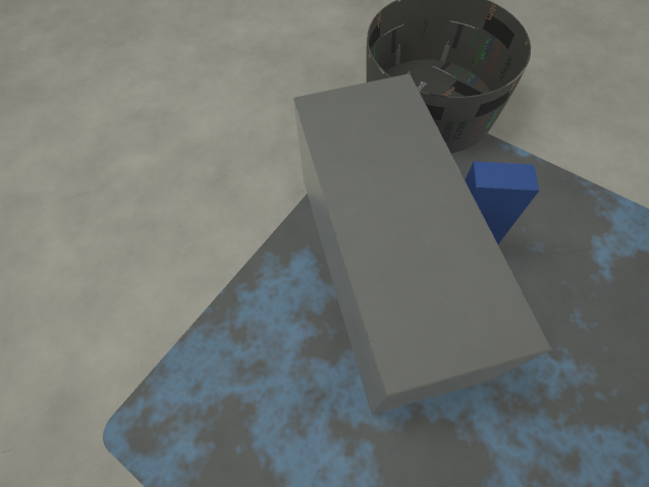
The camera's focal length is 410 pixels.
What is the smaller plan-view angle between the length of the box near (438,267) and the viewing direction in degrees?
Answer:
11
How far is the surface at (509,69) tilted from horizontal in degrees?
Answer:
86
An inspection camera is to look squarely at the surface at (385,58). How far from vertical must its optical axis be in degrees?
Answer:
85
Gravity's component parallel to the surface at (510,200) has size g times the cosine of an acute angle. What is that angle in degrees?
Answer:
0
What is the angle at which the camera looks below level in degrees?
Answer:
63
